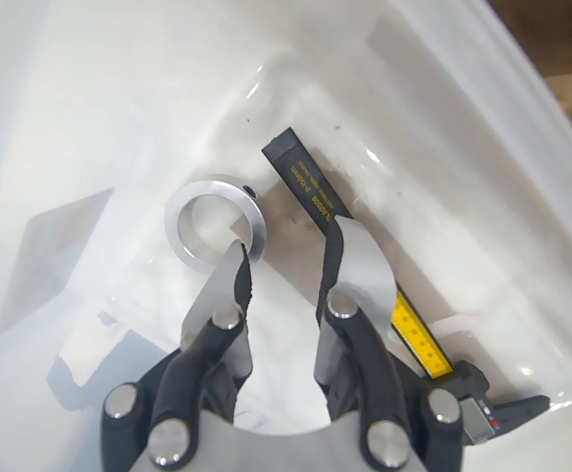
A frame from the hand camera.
> what depth is the spot at pixel <452, 267> at
The distance between the camera and the spot at pixel <452, 267> comes out to 0.146 meters.
> how far is it the spot at pixel <507, 381> to the spot at pixel <452, 267>
The segment joining the spot at pixel <507, 381> and the spot at pixel <452, 267> has a length of 0.098 meters.
> Which is farther away in this picture, the spot at pixel <453, 272> or the spot at pixel <507, 381>?
Looking at the spot at pixel <453, 272> and the spot at pixel <507, 381>, the one further back is the spot at pixel <507, 381>.
> For this image, determine the depth of the spot at pixel <556, 420>.
Looking through the camera, the spot at pixel <556, 420> is about 0.185 meters away.
